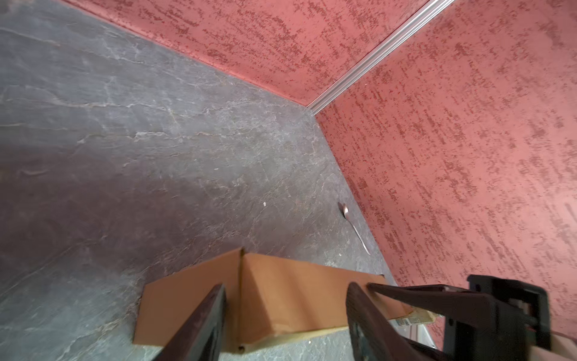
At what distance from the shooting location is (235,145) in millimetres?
360

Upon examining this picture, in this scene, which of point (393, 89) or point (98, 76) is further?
point (393, 89)

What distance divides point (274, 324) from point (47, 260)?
18.2 centimetres

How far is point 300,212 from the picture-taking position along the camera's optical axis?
422 mm

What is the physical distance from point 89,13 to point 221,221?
30.4 cm

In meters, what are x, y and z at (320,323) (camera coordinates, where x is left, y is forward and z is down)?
(-0.017, 0.104, 0.069)

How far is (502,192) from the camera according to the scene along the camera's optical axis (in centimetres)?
55.4

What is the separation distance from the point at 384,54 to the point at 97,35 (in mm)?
737

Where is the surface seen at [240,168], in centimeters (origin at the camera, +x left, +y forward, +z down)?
(7.8, 34.3, -1.7)

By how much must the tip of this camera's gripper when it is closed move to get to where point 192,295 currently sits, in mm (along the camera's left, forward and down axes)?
(57, 30, 16)

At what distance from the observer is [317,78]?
67.1 centimetres

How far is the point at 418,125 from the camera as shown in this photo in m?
0.647

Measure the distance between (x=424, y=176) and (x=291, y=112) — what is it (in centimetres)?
46.5

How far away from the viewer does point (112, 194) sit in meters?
0.194

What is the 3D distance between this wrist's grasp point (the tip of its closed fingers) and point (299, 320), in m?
0.013

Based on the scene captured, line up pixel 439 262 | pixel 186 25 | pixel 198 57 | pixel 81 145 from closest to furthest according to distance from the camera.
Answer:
pixel 81 145 → pixel 186 25 → pixel 198 57 → pixel 439 262

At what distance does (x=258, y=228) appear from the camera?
315 millimetres

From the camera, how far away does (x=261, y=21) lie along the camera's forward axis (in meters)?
0.400

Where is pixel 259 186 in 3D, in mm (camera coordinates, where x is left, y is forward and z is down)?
(47, 362, 12)

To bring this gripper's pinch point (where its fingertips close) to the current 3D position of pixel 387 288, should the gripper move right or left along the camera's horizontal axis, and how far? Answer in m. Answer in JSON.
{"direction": "right", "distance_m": 0.085}

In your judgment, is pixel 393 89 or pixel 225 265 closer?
pixel 225 265

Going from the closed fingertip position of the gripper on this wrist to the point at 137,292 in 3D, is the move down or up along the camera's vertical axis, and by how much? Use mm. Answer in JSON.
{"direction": "down", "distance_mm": 42}

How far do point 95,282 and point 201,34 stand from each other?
388 millimetres

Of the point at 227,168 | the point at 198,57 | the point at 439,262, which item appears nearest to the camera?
the point at 227,168

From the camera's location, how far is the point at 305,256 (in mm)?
372

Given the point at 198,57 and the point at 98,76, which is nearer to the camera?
the point at 98,76

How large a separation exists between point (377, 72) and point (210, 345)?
0.816 meters
